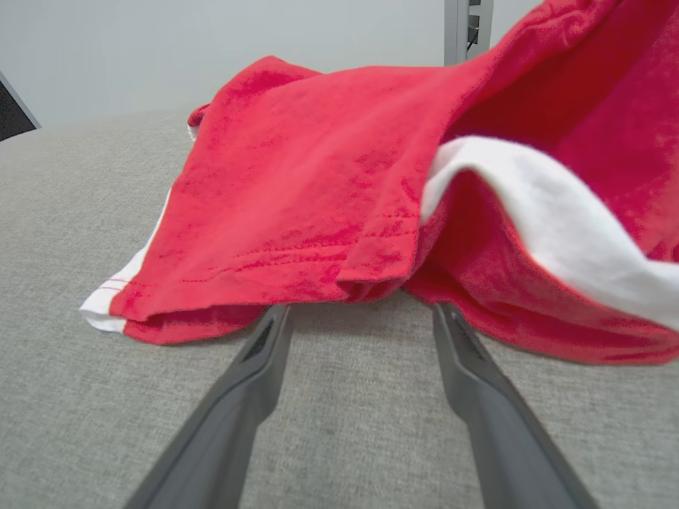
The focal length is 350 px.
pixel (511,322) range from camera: 0.110 metres
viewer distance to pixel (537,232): 0.081 metres
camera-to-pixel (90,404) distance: 0.127 metres
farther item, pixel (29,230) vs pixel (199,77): Pixel (199,77)
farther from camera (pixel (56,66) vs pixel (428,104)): Pixel (56,66)
